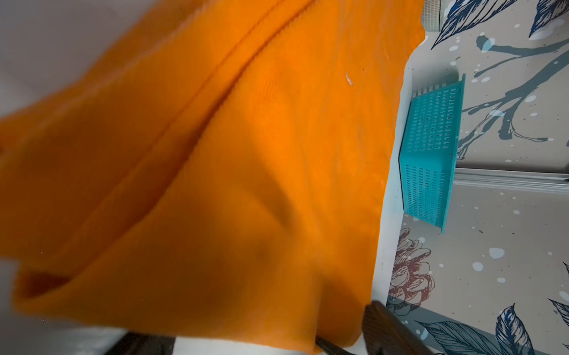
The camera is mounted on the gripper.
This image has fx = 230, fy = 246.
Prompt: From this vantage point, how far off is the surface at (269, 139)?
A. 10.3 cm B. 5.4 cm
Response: A

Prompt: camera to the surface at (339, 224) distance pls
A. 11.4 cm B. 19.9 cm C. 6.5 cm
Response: B

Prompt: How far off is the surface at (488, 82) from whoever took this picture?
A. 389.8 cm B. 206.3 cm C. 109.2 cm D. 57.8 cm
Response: D

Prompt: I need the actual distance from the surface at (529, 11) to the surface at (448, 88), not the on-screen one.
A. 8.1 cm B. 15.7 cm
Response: B

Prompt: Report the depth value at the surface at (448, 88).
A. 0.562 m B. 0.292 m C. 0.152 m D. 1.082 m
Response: A

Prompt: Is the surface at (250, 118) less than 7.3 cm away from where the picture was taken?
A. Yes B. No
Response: B

